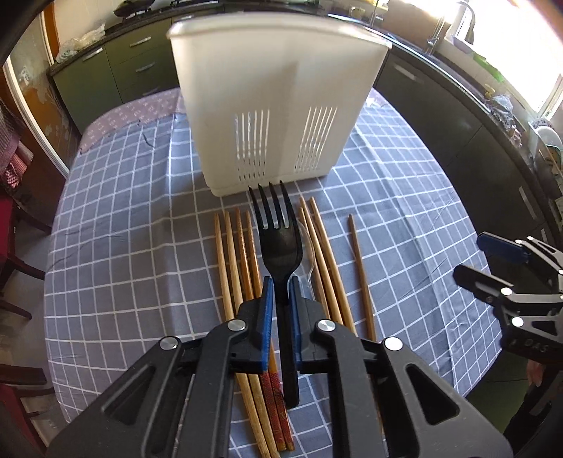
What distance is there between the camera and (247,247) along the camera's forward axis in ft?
0.611

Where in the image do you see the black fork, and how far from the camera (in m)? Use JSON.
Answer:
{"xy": [280, 240], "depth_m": 0.130}

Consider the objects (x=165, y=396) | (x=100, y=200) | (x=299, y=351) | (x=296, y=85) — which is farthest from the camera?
(x=100, y=200)

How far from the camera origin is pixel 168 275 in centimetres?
16.8

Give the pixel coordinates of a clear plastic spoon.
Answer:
[310,261]

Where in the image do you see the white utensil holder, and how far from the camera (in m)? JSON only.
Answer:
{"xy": [278, 106], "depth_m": 0.127}

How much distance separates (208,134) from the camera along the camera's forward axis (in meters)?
0.131

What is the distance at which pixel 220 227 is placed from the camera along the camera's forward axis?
19.2cm

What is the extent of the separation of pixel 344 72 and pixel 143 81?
166.5 cm

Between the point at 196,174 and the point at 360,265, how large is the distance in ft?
0.622

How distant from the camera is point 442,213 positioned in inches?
9.16

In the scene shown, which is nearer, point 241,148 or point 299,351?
point 299,351

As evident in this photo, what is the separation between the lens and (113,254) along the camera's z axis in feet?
0.551

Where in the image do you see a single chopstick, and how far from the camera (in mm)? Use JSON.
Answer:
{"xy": [359, 268], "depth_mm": 188}

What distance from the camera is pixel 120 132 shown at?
0.241 metres

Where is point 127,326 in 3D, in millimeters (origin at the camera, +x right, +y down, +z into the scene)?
(-134, 84, 143)

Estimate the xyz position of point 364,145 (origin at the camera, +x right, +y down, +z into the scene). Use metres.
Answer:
(0.115, -0.116, 0.261)

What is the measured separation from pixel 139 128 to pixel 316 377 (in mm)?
374

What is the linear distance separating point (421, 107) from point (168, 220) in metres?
0.805

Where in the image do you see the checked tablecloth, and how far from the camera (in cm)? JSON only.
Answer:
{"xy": [123, 247], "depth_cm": 17.3}

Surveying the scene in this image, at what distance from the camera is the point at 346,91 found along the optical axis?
12.6 cm

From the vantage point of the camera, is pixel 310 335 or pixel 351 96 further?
pixel 351 96
